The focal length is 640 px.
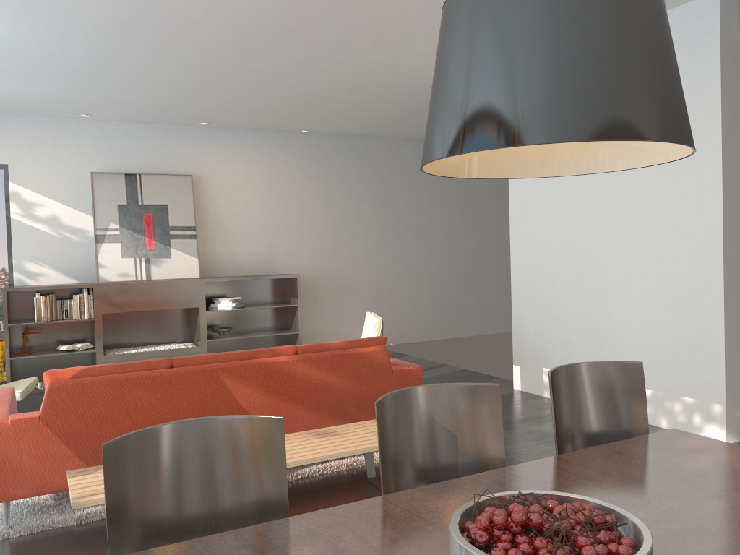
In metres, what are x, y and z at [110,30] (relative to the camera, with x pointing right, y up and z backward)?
(-1.95, 1.81, -4.81)

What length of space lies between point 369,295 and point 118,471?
26.4 feet

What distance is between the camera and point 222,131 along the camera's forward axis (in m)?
8.58

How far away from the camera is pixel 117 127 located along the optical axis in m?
7.97

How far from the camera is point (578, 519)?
4.62 ft

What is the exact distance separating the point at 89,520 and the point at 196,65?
12.9ft

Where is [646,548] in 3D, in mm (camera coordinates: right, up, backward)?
(558, -558, -1294)

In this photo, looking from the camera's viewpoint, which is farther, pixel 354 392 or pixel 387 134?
pixel 387 134

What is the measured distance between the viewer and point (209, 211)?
8514 millimetres

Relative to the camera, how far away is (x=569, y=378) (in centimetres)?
246

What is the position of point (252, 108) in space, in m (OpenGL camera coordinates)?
(-1.37, 1.91, -7.50)

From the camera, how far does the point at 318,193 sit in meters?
9.23

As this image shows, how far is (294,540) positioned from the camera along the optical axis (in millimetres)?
1589

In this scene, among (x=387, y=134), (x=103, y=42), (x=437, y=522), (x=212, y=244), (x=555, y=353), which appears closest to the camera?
(x=437, y=522)

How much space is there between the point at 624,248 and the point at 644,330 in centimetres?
67

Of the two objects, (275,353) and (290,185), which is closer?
(275,353)

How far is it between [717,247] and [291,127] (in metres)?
5.74

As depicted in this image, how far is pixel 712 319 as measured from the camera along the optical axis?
454 cm

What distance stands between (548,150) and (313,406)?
279 centimetres

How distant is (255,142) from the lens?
8.79 metres

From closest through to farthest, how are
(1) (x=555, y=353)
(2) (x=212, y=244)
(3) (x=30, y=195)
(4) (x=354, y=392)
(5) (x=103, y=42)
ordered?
(4) (x=354, y=392) → (5) (x=103, y=42) → (1) (x=555, y=353) → (3) (x=30, y=195) → (2) (x=212, y=244)

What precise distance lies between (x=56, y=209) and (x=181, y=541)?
6.92 meters

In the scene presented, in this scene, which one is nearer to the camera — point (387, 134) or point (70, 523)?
point (70, 523)
